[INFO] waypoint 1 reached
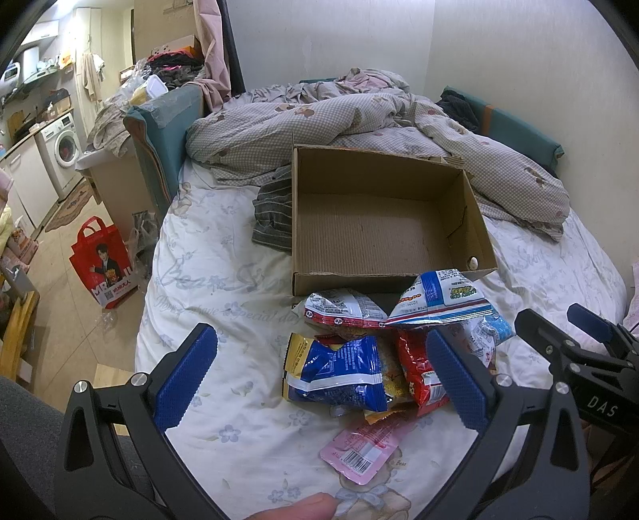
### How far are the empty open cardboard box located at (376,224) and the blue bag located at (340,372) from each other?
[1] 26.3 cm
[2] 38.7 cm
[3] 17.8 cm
1

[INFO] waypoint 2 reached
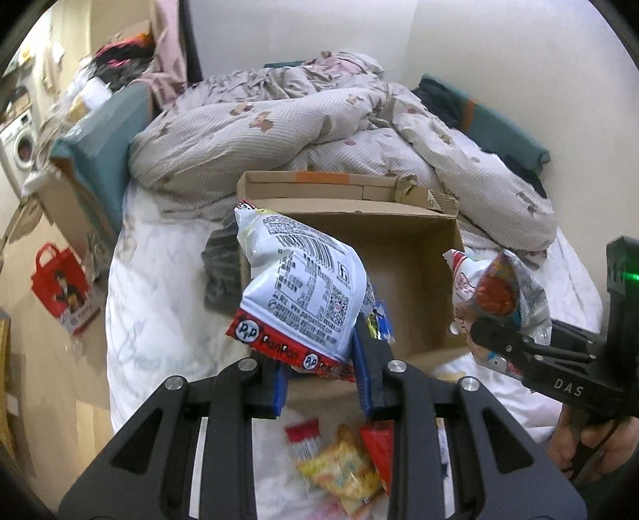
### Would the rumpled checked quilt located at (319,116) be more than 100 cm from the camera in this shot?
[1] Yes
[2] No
2

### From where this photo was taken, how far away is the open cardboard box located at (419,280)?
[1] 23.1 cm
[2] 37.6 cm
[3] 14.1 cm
2

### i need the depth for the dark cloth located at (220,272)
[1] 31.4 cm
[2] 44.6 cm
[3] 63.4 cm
1

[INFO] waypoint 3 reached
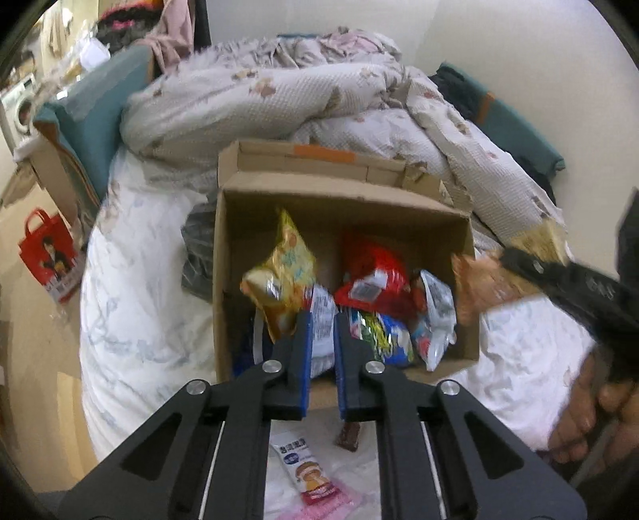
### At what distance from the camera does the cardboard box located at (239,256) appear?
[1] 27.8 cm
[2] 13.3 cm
1

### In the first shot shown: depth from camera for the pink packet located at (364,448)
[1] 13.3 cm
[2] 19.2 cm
2

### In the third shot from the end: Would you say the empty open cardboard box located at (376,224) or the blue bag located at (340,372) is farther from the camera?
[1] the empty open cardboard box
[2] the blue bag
1

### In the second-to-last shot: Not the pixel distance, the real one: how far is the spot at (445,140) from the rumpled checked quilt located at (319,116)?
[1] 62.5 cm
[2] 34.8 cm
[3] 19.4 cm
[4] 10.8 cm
2

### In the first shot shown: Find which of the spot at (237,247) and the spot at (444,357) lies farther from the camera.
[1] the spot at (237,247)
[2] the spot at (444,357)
1

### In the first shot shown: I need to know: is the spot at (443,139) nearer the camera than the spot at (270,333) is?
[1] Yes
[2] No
2

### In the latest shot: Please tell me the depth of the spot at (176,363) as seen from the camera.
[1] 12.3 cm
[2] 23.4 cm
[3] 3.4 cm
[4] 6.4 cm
2

